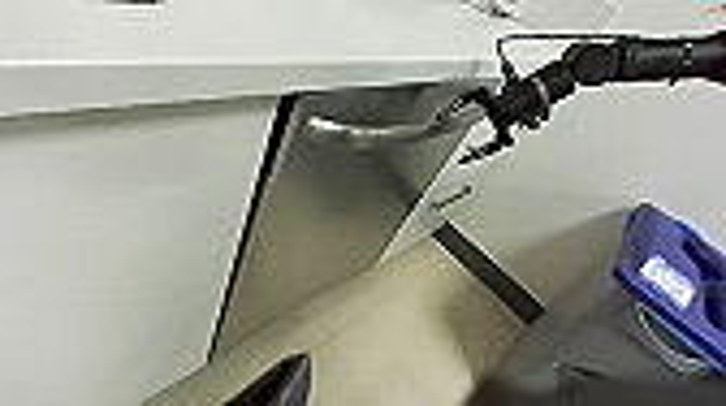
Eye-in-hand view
Report the depth value at pixel (460, 248). Use centimeters. A rough figure will do. Write numbers in words.

One hundred sixty-seven centimetres.

What is the true 3D distance from pixel (382, 282) to pixel (503, 356)? Use centimeters. A rough figure will do. Write numbers in words.

Fifty centimetres.

Estimate how far from the lens pixel (429, 278) is. Use centimeters. A rough figure will do. Write numbers in words.

One hundred fifty-six centimetres.

Please tell me the depth of pixel (382, 282) as seen from the camera. Use centimeters. A rough figure will do. Write numbers in words.

One hundred forty-five centimetres.

How far is pixel (369, 339) from where the picture was taken? Use centimeters. A rough figure will do. Write numbers in words.

One hundred twenty-five centimetres.

Could you estimate how far pixel (503, 356) is from the camera? Use centimeters. A rough figure will do. Write numbers in words.

One hundred forty centimetres.

